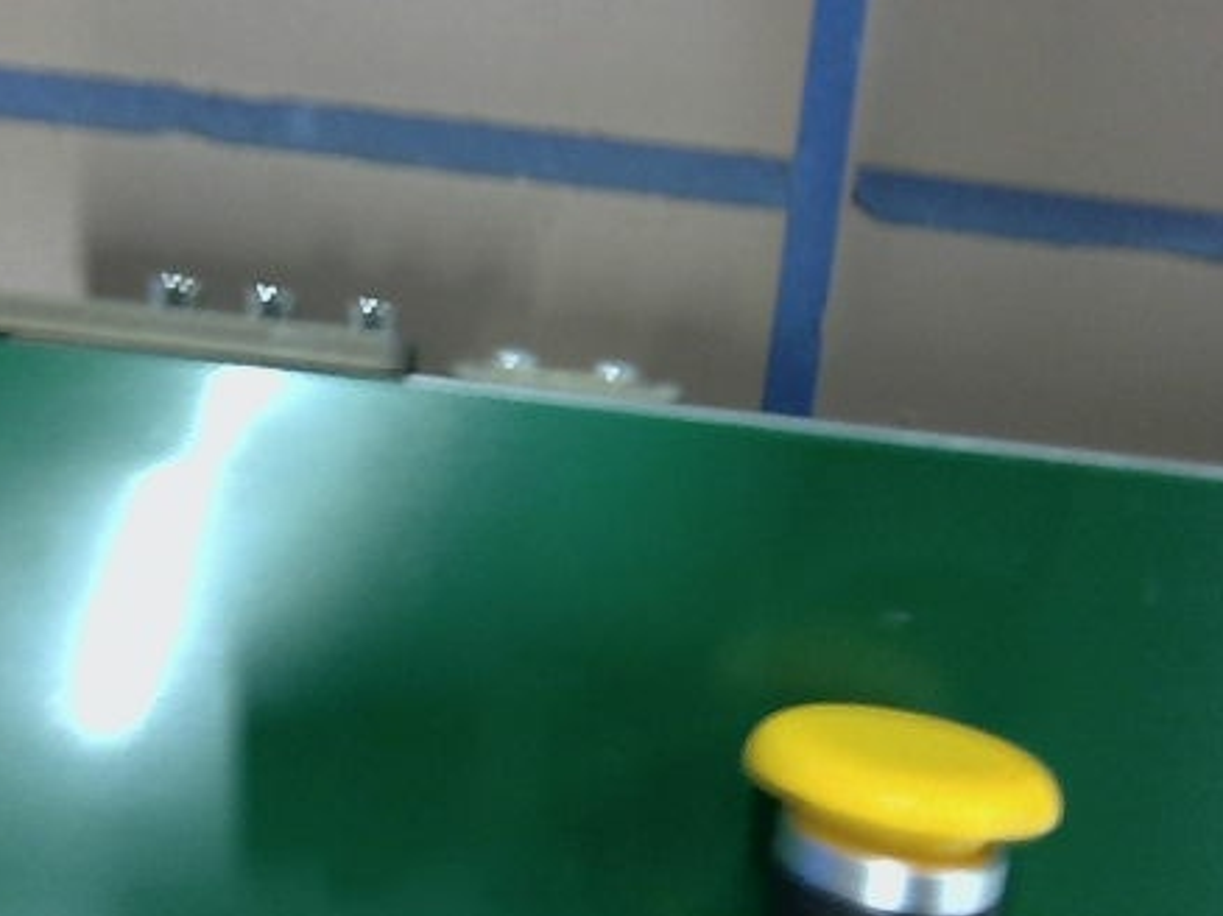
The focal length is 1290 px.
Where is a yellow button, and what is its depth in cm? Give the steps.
Pixel: (872, 777)
Opposite edges: (747, 756), (1058, 811)
Apparent size = sqrt((1058 - 747)^2 + (811 - 756)^2) = 316 px
Real size: about 4.3 cm
Distance from the camera = focal length * real size / apparent size = 1290 * 4.3 / 316 = 17.6 cm
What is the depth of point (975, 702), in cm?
18.9
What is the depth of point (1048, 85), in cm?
24.4
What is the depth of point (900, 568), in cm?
18.7
